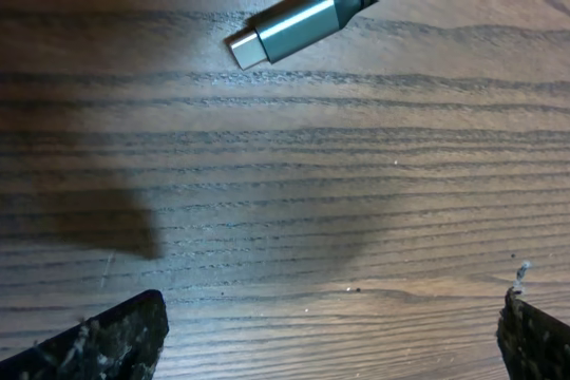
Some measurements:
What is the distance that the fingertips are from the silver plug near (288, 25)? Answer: 7.7 cm
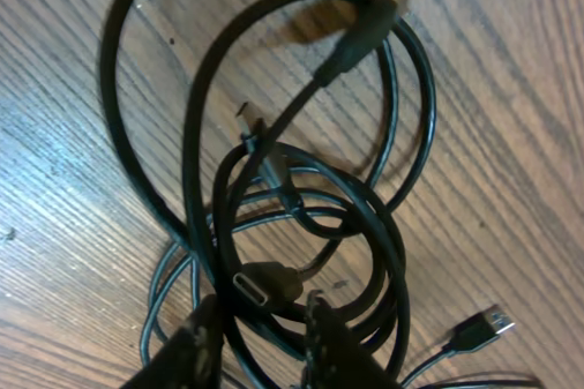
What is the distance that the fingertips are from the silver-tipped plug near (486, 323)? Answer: 22.1 cm
